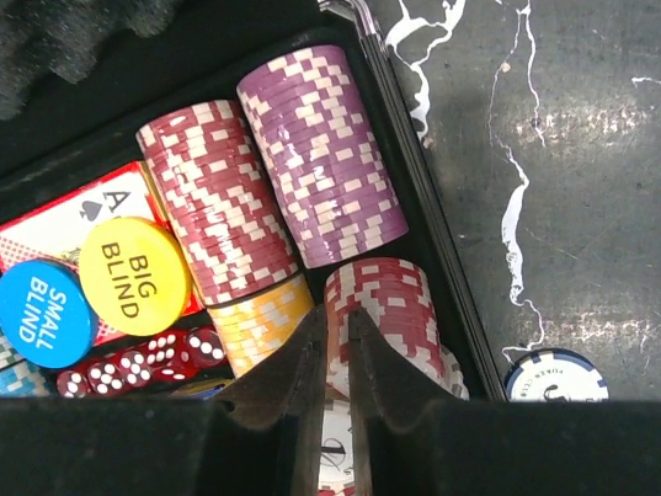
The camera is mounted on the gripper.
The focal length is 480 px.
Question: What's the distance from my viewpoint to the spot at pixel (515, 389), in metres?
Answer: 0.196 m

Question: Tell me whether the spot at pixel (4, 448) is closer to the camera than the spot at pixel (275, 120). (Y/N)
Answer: Y

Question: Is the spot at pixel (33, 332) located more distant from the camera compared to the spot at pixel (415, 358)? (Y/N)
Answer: Y

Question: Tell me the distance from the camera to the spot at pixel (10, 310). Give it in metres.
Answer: 0.217 m

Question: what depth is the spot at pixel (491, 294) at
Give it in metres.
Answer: 0.196 m

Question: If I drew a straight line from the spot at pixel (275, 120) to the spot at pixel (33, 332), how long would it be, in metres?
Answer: 0.153 m

